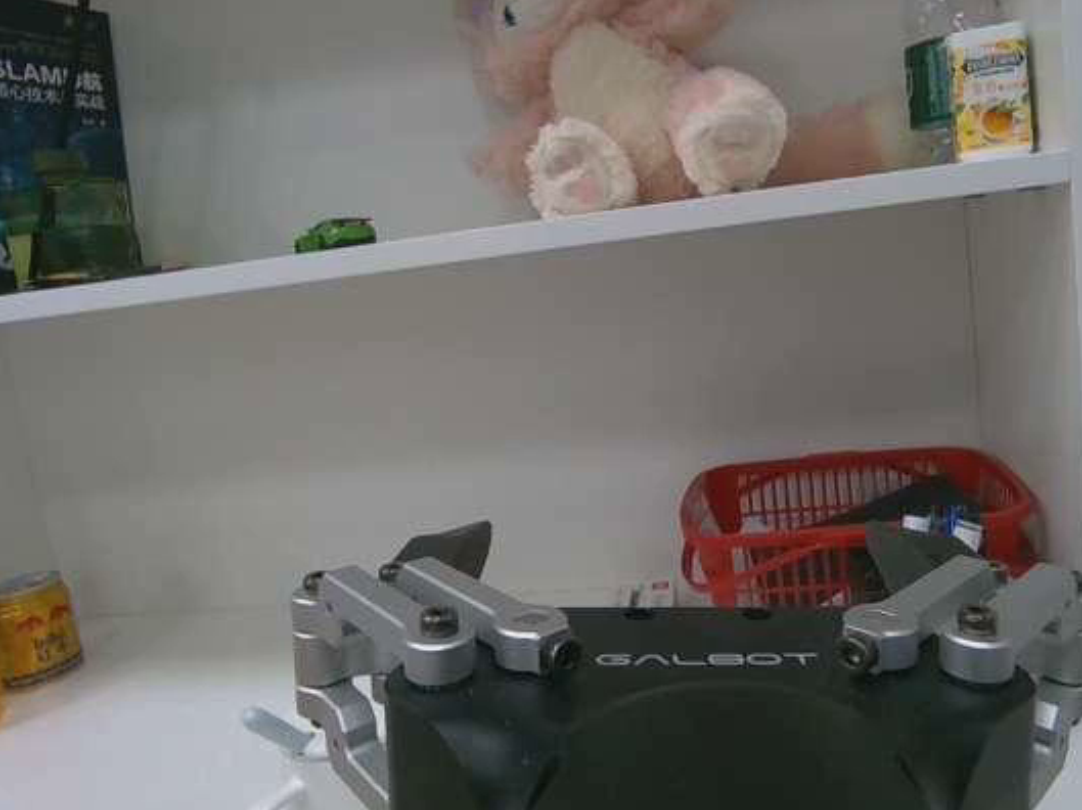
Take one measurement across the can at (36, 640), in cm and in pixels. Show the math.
True span ≈ 9.4 cm
Opposite edges: (19, 578), (47, 678)
Apparent span = √((47 − 19)² + (678 − 578)²) = 104 px
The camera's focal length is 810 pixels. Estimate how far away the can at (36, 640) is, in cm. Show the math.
Distance = focal length × true span / apparent span = 810 × 9.4 / 104 = 73.2 cm
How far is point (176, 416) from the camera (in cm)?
81.6
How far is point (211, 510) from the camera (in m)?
0.826
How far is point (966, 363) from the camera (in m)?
0.694
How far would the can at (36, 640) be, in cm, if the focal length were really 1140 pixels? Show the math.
Distance = focal length × true span / apparent span = 1140 × 9.4 / 104 = 103.0 cm
